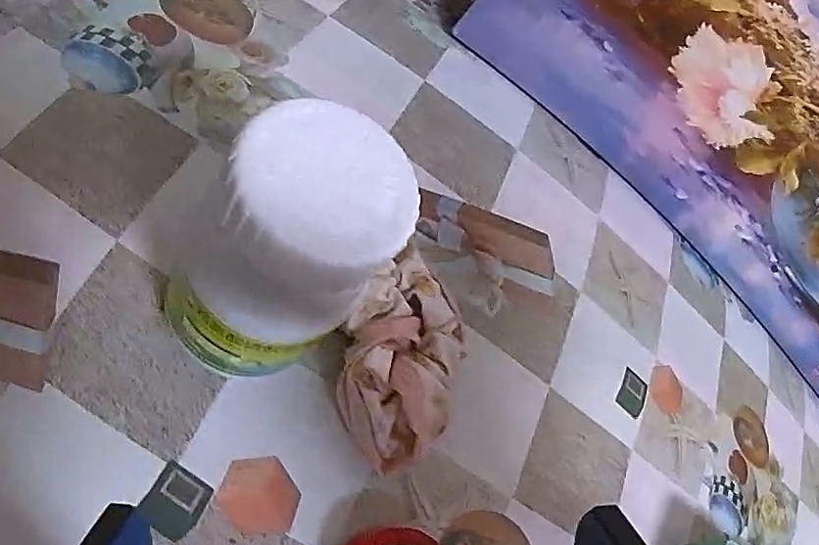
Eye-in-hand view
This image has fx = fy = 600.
Which direction should the white-capped bottle located at (299, 242) be pushed, toward the camera or away from the camera, so it ends up the same distance from the lens as the pink floral cloth scrunchie?
Answer: away from the camera
With a depth crop keeping only points closer than some threshold, which of the white-capped bottle located at (299, 242) or the pink floral cloth scrunchie could be kept while the other is removed?
Answer: the white-capped bottle
Would a line sliding down from the top of the photo reach the white-capped bottle located at (299, 242) before the pink floral cloth scrunchie?
Answer: yes
